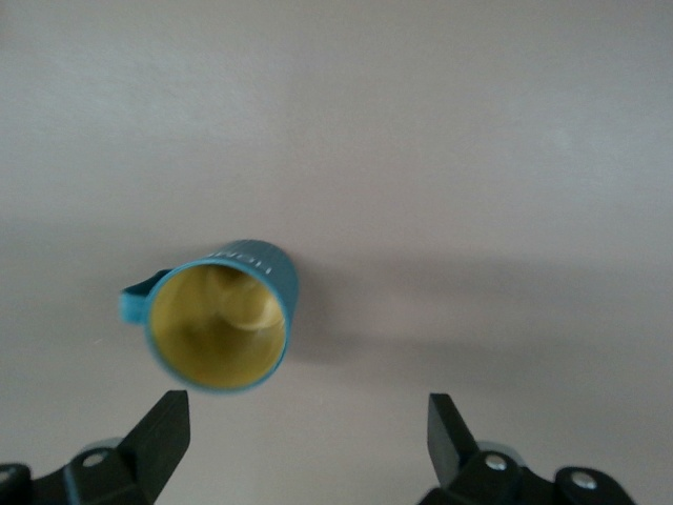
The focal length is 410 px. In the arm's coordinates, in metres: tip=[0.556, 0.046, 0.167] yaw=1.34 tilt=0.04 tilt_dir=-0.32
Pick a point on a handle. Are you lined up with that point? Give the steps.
Handle: at (134, 297)
Where the gripper would land: (324, 296)
Offset right in the picture ≈ -0.115 m
Offset up in the picture ≈ 0.020 m
Picture right, in the arm's axes = (cos(yaw), sin(yaw)) = (cos(1.34), sin(1.34)) = (0.229, 0.973)
Picture up, in the arm's axes = (-sin(yaw), cos(yaw)) = (-0.973, 0.229)
Move = offset right * picture right + offset up * picture up = -0.115 * (0.229, 0.973) + 0.020 * (-0.973, 0.229) = (-0.046, -0.107) m
Target = tip + move = (0.556, 0.046) + (-0.046, -0.107) = (0.510, -0.061) m
Distance to move = sqrt((-0.046)^2 + (-0.107)^2) = 0.116 m
Lined up (within 0.02 m)? 0.116 >= 0.02, so no
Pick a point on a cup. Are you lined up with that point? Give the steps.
Cup: at (216, 315)
Where the gripper would land: (324, 296)
Offset right in the picture ≈ -0.086 m
Offset up in the picture ≈ -0.013 m
Picture right, in the arm's axes = (cos(yaw), sin(yaw)) = (cos(1.34), sin(1.34)) = (0.229, 0.973)
Picture up, in the arm's axes = (-sin(yaw), cos(yaw)) = (-0.973, 0.229)
Move = offset right * picture right + offset up * picture up = -0.086 * (0.229, 0.973) + (-0.013) * (-0.973, 0.229) = (-0.007, -0.087) m
Target = tip + move = (0.556, 0.046) + (-0.007, -0.087) = (0.549, -0.041) m
Distance to move = sqrt((-0.007)^2 + (-0.087)^2) = 0.087 m
Lined up (within 0.02 m)? 0.087 >= 0.02, so no
